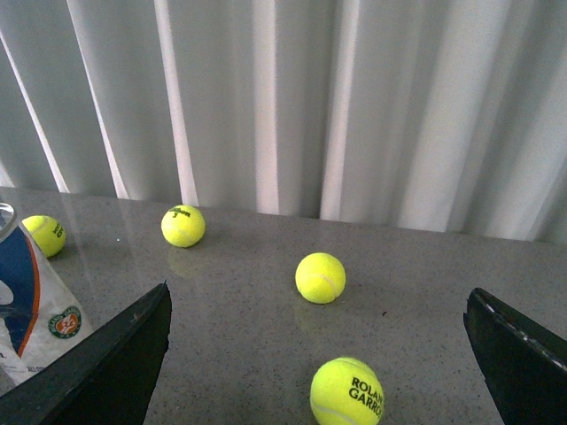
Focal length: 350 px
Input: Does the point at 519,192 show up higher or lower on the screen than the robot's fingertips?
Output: higher
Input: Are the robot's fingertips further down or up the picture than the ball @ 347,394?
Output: up
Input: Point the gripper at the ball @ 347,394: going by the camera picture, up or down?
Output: down
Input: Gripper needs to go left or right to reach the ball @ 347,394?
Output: right
